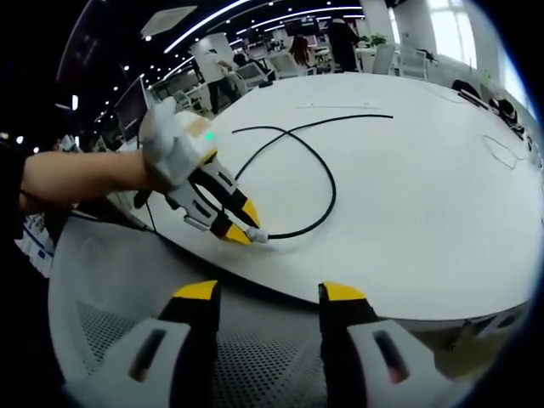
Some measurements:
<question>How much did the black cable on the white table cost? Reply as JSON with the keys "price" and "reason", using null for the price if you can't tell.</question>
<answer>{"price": null, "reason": "I can't tell what the black cable cost from a photo."}</answer>
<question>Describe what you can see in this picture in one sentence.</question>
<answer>A hand-held gripper with yellow-tipped fingers holds a small grey-white fitting at the end of a looped black cable on a white table, with people and chairs in an office behind and my own yellow-tipped gripper fingers at the bottom.</answer>
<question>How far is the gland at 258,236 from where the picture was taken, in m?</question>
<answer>0.241</answer>
